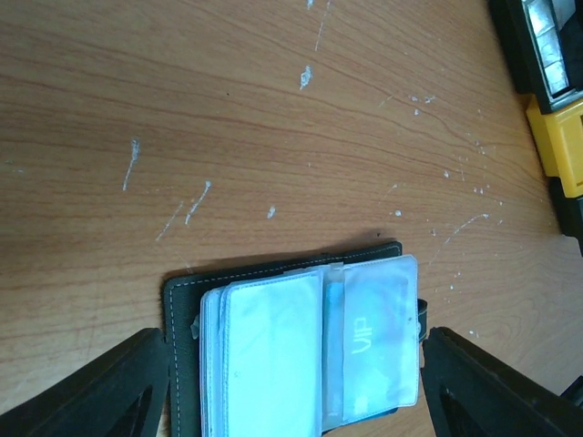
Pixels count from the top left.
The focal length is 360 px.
nearer item, the point at (258, 334) vs the point at (15, 199) ... The point at (15, 199)
nearer item, the point at (292, 43) vs the point at (103, 231) ... The point at (103, 231)
nearer item, the point at (342, 259) vs the point at (532, 256) ... The point at (342, 259)
